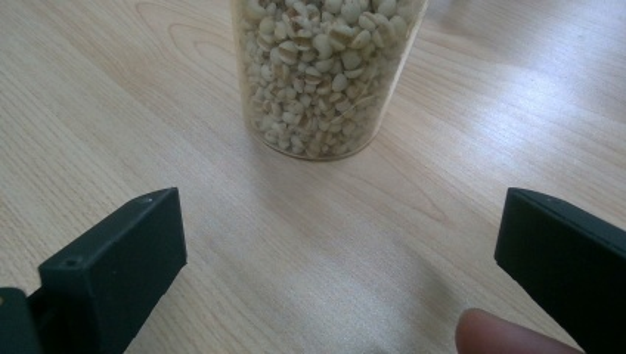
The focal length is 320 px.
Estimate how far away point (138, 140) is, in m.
0.145
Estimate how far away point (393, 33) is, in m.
0.102
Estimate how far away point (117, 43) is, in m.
0.181
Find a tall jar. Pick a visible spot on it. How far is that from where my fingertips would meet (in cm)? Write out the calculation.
Where the fingertips would meet: at (337, 201), depth: about 11.2 cm
Tall jar: at (325, 47), depth: about 10.1 cm
Ahead = object depth - fingertip depth = 10.1 - 11.2 = -1.1 cm
Right of the fingertips: about -0.5 cm
Down from the fingertips: about -4.9 cm
Distance = sqrt(ahead^2 + right^2 + down^2) = sqrt((-1.1)^2 + (-0.5)^2 + (-4.9)^2) = 5.0 cm
